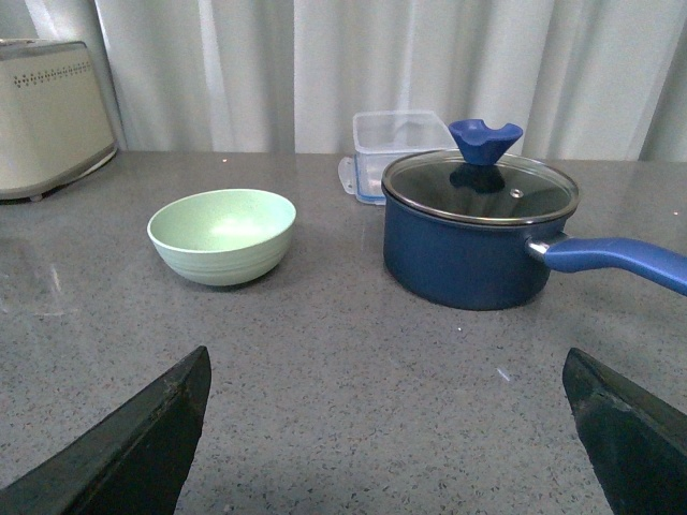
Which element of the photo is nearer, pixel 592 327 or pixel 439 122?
pixel 592 327

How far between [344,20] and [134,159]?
41.5 centimetres

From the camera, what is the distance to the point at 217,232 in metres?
0.45

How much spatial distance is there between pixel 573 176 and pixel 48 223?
28.68 inches

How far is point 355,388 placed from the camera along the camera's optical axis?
0.29m

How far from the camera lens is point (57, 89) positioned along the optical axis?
58.1 cm

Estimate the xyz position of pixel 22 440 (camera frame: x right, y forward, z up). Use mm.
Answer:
(-195, 256, -107)

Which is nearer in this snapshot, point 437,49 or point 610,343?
point 610,343

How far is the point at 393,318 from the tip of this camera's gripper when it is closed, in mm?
259

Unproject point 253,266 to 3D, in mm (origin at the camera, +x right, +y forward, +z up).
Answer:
(-78, 371, -3)

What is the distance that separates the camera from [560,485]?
0.23 metres

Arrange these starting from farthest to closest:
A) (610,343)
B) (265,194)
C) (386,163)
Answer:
(386,163)
(265,194)
(610,343)

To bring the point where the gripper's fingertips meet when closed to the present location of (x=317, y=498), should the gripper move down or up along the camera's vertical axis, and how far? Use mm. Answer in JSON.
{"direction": "down", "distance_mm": 102}

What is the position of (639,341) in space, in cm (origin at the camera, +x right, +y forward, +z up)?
(23.0, 33.0, -6.2)

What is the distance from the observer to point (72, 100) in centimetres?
61.3

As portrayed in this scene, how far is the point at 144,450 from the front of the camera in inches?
2.84

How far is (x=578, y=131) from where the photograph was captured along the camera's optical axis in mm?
712

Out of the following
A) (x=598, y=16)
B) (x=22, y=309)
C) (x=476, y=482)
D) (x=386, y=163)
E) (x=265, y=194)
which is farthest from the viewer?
(x=598, y=16)

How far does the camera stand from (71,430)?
0.26 metres

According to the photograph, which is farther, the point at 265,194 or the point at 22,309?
the point at 265,194

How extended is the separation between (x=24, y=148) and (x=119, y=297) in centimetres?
30.8

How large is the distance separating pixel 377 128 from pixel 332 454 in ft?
1.92

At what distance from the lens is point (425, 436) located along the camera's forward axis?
25.7 centimetres

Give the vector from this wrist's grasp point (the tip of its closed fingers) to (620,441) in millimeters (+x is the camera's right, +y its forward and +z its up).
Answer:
(46, -19, -12)

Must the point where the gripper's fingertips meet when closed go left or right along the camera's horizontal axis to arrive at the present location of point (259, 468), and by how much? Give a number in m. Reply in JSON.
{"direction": "left", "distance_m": 0.056}

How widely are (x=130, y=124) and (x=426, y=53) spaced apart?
1.681ft
